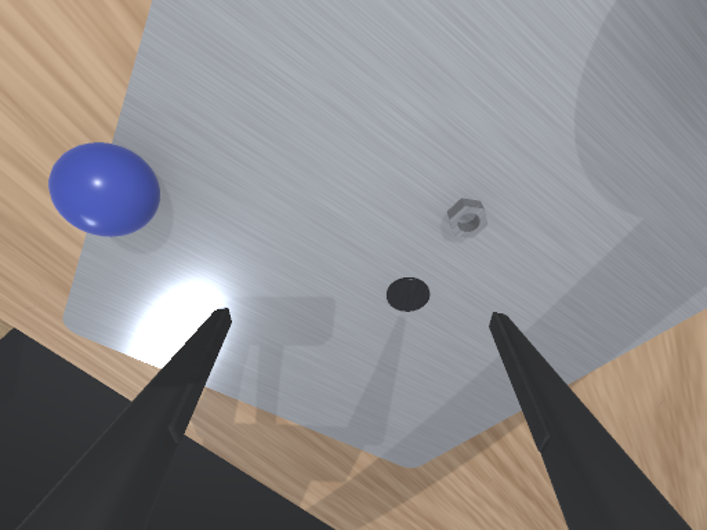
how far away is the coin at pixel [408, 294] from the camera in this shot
21 cm
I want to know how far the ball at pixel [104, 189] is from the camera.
14 cm
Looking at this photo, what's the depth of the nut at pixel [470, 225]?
18 cm
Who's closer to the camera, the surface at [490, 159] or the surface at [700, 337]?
the surface at [490, 159]
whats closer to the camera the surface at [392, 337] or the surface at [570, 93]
the surface at [570, 93]
